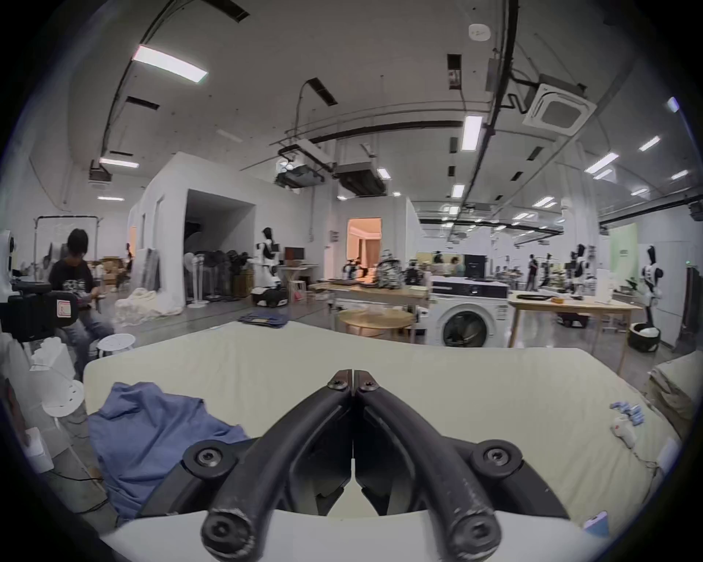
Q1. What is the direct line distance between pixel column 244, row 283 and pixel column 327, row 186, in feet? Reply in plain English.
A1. 13.0 feet or so.

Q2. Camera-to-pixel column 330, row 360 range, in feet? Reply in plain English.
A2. It's 2.6 feet away.

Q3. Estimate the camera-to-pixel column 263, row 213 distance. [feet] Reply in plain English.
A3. It's 16.6 feet away.

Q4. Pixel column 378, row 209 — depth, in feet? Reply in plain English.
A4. I'd say 21.3 feet.

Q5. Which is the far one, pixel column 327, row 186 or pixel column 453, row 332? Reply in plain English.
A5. Pixel column 327, row 186, it's more distant.

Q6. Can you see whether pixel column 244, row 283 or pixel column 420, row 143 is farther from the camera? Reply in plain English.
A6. Pixel column 420, row 143 is the farther one.

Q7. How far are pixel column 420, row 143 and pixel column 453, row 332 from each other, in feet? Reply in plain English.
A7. Roughly 23.7 feet in a straight line.

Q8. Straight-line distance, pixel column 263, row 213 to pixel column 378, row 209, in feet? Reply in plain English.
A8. ~11.8 feet

